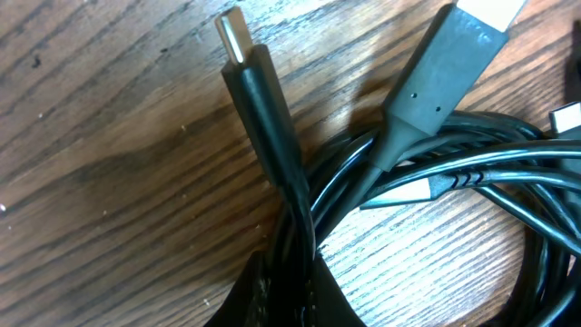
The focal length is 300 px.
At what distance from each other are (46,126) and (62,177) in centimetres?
1.5

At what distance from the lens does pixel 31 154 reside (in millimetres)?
82

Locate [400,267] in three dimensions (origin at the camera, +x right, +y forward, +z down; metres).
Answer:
(0.040, 0.108, 0.038)

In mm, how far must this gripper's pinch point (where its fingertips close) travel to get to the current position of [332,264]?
18

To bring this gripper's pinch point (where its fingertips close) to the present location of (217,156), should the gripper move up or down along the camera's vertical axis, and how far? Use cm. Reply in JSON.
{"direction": "up", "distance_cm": 3.6}

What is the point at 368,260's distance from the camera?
105 millimetres

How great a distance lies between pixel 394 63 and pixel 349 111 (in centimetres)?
2.0

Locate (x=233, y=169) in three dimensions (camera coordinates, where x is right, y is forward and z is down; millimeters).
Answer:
(-18, 90, 2)

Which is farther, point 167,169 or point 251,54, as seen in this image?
point 167,169

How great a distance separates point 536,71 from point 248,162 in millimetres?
99

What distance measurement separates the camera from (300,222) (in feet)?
0.260

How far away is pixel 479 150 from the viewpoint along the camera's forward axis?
0.278 feet

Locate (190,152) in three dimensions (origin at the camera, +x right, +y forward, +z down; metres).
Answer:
(-0.030, 0.088, -0.004)

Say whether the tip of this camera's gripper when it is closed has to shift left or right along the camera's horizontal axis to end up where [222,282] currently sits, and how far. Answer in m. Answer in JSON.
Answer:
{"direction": "left", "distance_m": 0.022}

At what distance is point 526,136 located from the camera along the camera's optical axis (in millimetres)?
94

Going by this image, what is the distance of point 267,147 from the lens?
0.067m

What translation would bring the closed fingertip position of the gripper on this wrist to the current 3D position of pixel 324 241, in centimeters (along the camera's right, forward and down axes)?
(1.2, 0.5, -0.7)

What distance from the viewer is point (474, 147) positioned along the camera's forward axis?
8.9cm

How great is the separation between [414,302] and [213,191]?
8.7 centimetres

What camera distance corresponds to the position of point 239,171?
91 millimetres

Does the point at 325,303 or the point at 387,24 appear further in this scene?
the point at 387,24

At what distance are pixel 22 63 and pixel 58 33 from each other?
13 mm

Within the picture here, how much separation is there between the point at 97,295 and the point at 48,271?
0.053 feet

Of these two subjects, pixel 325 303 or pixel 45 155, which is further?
pixel 45 155

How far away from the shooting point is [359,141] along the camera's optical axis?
3.35 inches
